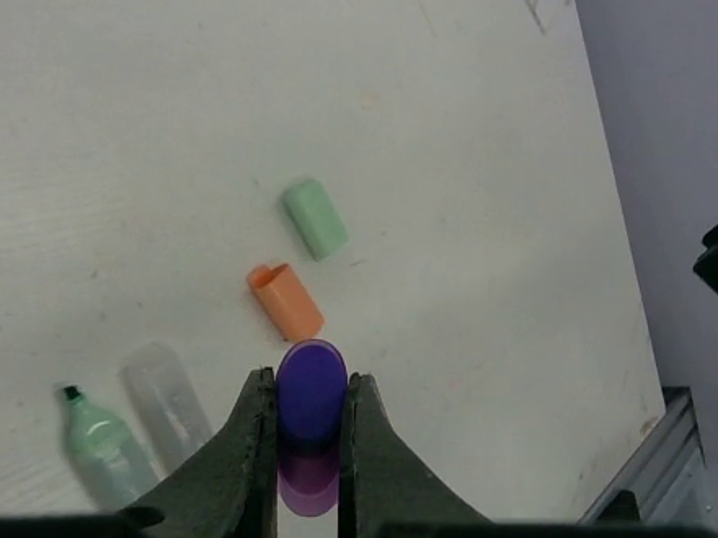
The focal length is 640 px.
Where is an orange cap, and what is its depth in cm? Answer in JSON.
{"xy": [276, 287], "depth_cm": 32.2}
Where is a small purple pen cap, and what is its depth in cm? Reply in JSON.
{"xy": [312, 374], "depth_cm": 13.1}
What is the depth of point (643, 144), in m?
0.688
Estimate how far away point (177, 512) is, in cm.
7.3
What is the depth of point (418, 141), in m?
0.442
